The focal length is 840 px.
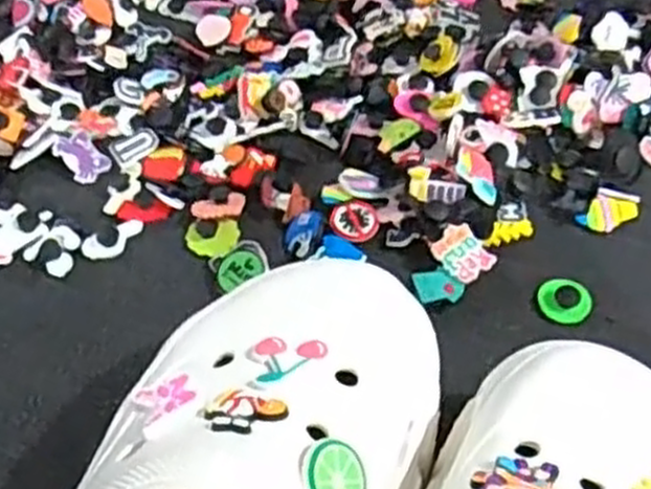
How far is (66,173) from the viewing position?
1.484 ft

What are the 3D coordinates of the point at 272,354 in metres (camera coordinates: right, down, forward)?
(-0.018, 0.038, 0.291)

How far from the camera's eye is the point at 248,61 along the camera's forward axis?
0.51 meters

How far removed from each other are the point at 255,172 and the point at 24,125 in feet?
0.46

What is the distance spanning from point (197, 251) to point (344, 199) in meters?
0.08

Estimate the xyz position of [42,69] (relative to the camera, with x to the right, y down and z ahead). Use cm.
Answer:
(-16.8, -10.4, 49.3)

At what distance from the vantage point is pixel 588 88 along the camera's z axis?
45.1cm

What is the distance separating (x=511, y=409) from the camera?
0.28 metres

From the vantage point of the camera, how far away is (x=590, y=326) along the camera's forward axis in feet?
1.28

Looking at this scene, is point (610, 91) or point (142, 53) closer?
point (610, 91)

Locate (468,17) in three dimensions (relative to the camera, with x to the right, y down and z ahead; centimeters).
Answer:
(9.0, -14.4, 52.4)

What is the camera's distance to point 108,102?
0.48 meters

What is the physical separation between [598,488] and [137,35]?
39.3cm

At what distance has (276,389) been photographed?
276mm

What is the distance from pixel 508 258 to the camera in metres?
0.41

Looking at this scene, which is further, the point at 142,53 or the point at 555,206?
the point at 142,53

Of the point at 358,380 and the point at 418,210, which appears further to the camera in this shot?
the point at 418,210

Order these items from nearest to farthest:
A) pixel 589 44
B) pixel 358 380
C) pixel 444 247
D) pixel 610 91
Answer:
pixel 358 380
pixel 444 247
pixel 610 91
pixel 589 44

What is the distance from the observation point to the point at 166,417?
0.892 feet

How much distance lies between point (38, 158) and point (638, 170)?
32.5cm

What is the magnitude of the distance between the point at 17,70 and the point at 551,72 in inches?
12.19

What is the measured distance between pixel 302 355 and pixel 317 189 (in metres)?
0.17

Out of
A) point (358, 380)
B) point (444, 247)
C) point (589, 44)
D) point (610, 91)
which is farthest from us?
point (589, 44)
